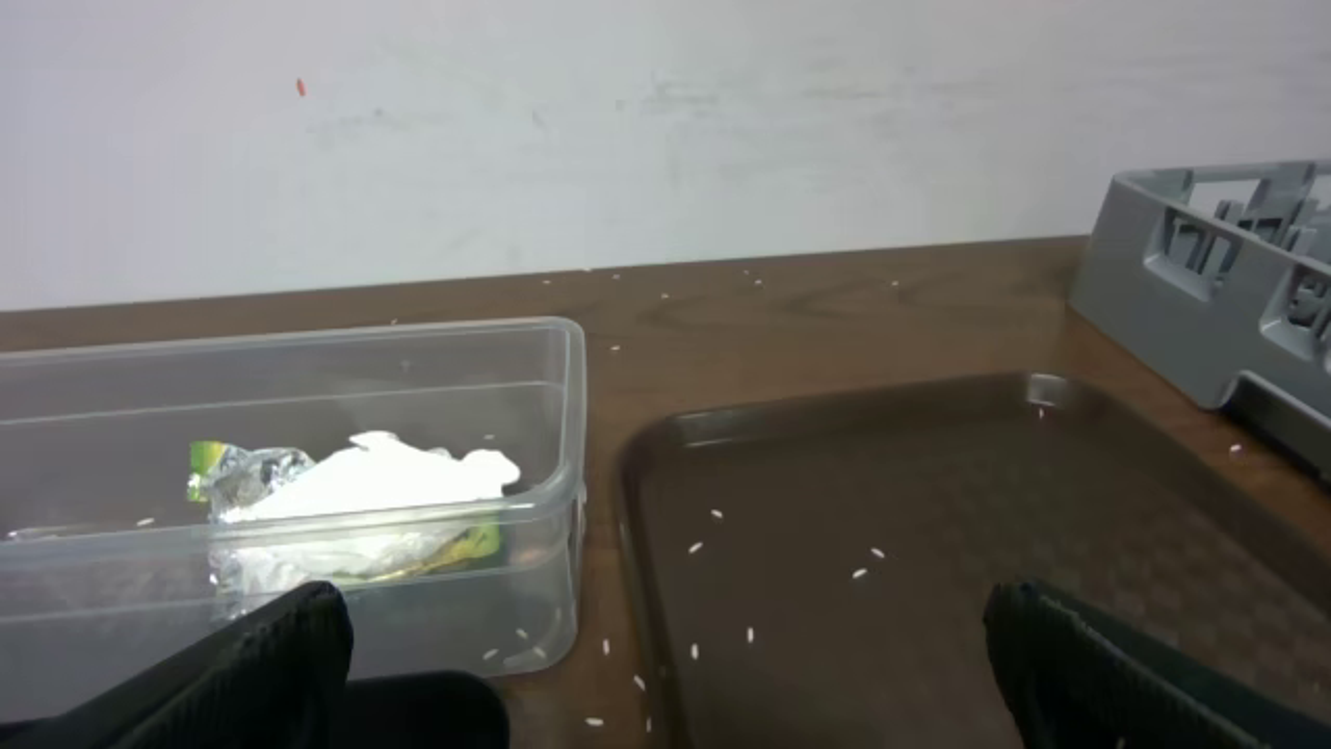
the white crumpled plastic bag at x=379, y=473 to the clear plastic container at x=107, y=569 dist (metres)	0.11
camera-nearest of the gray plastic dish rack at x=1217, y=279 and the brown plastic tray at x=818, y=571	brown plastic tray
